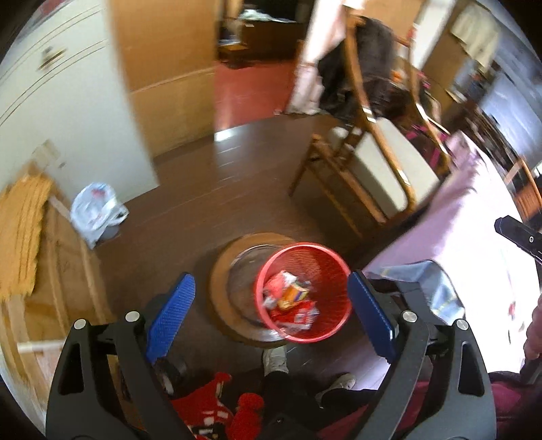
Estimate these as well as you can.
The camera sees the point at (418,232) at a depth of 41.3 cm.
The additional distance from the camera to the point at (268,124), beyond the wooden chair at (375,162), is 81.5 cm.
Straight-line distance, the wooden chair at (375,162) to the crumpled wrappers at (288,301): 59.3 cm.
The distance between the camera and the point at (156,282) comes out to 83.0 cm.
Between the point at (369,149) and the crumpled wrappers at (288,301), the one that comes first in depth is the crumpled wrappers at (288,301).
Seen from the camera, the point at (120,235) lies at a depth of 88.7 cm.
The 3D distance between the point at (254,88) and the point at (369,149) comes to 184.3 cm.
